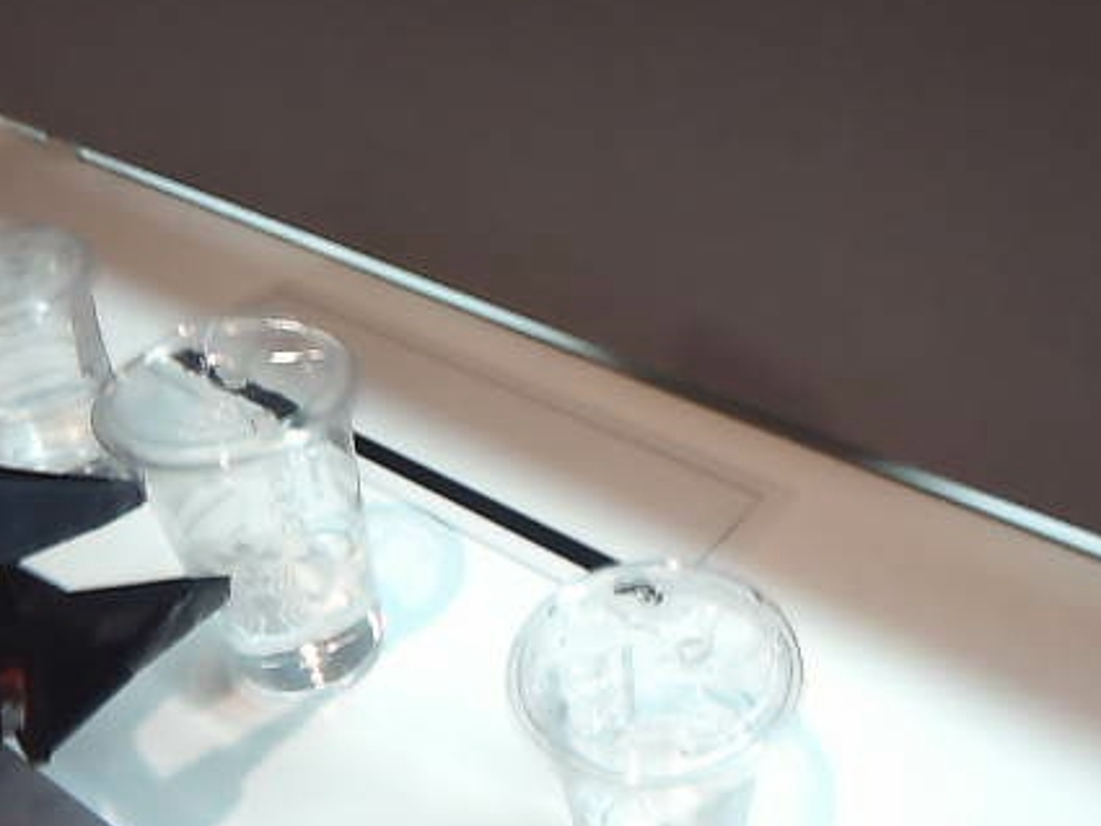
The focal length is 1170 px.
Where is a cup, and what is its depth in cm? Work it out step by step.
Location: (656, 671)
Opposite edges: (509, 671), (758, 760)
Span in the image = √((758 − 509)² + (760 − 671)²) = 264 px
Actual span ≈ 8.4 cm
Distance from the camera = focal length × actual span ÷ span in the image = 1170 × 8.4 ÷ 264 = 37.2 cm
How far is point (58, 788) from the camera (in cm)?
45.7
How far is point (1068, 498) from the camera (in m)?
0.534
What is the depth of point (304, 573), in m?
0.469
